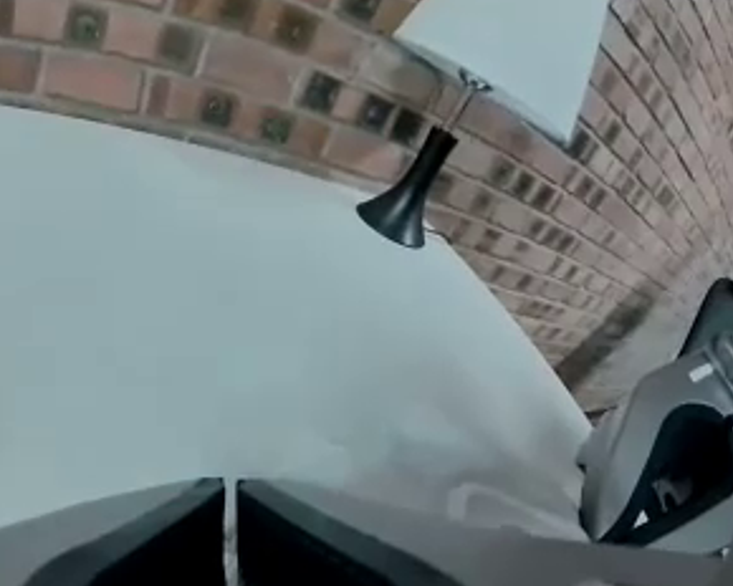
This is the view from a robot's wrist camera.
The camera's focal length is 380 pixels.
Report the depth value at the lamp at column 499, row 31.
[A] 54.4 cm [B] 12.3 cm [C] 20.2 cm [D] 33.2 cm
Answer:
D
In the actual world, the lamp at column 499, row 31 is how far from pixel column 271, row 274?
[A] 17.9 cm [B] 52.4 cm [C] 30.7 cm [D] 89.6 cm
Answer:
C
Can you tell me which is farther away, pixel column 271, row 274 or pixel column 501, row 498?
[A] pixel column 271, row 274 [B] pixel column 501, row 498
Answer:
A
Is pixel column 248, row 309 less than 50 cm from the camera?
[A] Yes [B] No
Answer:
A
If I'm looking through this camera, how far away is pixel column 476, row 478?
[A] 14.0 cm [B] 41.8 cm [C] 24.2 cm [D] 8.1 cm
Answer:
C
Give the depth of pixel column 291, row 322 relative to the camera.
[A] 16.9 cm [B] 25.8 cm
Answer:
B
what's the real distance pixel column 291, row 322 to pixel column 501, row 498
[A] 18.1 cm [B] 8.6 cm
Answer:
A
